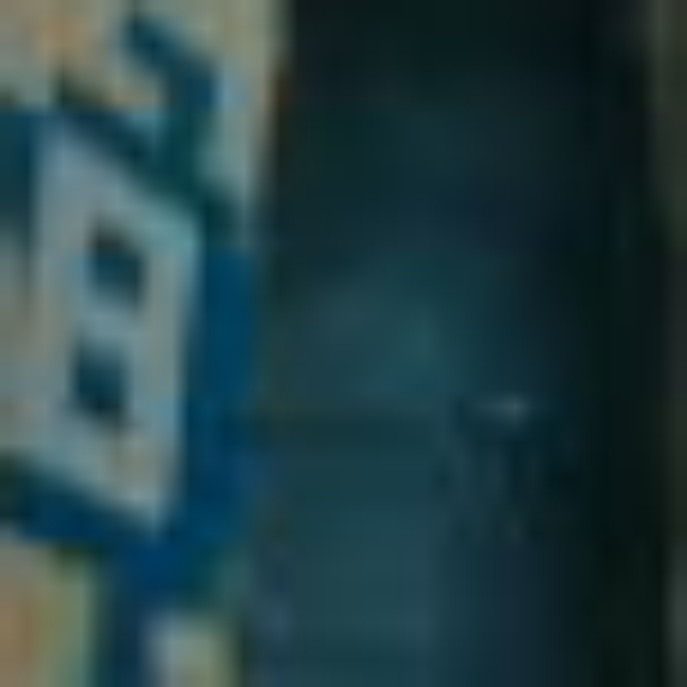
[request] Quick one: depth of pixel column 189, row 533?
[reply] 20.5 centimeters.
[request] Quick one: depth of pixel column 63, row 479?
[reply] 19.6 centimeters.
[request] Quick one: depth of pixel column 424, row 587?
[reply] 11.5 centimeters.
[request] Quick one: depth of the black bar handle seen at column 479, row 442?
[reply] 11.9 centimeters.
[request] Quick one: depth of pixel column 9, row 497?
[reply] 19.1 centimeters.
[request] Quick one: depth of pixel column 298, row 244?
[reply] 13.1 centimeters.
